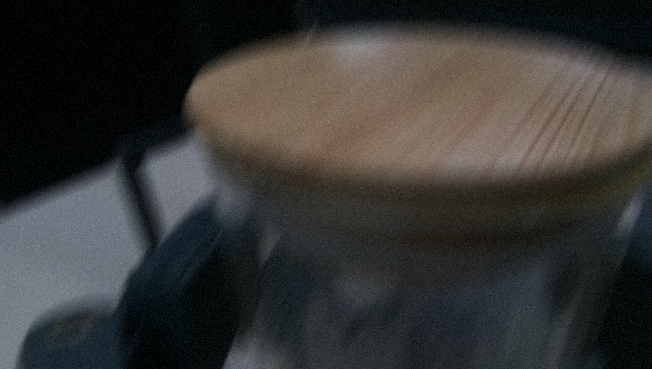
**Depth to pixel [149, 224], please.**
Looks like 0.30 meters.

